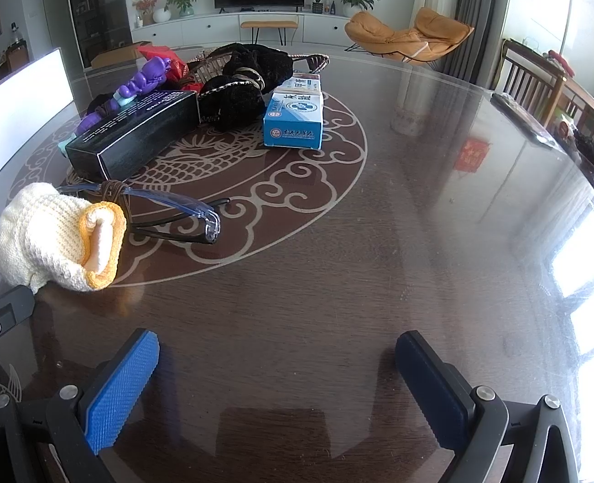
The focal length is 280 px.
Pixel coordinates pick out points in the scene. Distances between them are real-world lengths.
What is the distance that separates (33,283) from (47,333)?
0.092ft

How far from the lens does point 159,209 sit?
15.1 centimetres

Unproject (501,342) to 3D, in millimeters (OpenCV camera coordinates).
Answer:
(109, 51, 112)

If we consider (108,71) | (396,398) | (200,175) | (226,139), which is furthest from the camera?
(108,71)

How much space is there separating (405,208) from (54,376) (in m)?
0.21

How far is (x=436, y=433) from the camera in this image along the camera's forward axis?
0.203 ft

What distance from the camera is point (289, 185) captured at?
0.17 metres

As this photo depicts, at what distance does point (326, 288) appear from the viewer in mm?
127

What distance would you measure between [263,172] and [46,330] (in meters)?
0.16

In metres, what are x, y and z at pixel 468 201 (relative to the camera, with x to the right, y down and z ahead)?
(0.127, -0.030, 0.179)

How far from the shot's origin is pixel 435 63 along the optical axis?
1.89 meters

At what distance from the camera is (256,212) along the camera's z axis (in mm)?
154

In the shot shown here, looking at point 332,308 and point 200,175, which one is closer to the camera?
point 332,308

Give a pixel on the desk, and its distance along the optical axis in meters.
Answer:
(429, 220), 0.161 meters

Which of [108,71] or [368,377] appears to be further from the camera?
[108,71]

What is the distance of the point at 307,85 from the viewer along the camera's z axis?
0.742ft

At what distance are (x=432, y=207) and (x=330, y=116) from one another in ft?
0.41

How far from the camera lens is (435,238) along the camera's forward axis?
15.2 centimetres
